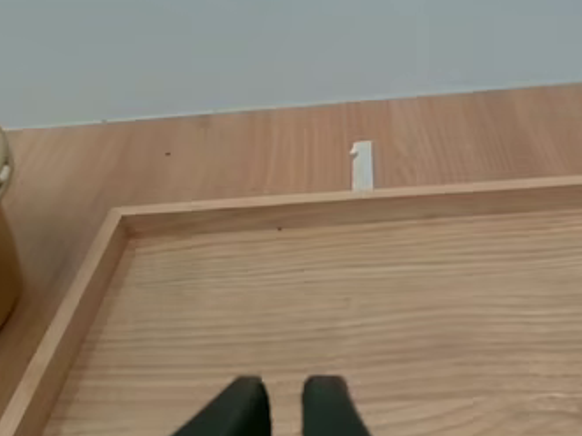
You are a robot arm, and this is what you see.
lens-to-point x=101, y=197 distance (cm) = 42.2
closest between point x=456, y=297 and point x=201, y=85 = point x=456, y=297
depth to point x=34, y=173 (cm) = 45.9
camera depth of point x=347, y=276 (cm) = 31.6
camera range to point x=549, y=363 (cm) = 25.5
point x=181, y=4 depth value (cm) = 45.0
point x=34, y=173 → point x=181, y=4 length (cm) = 14.5
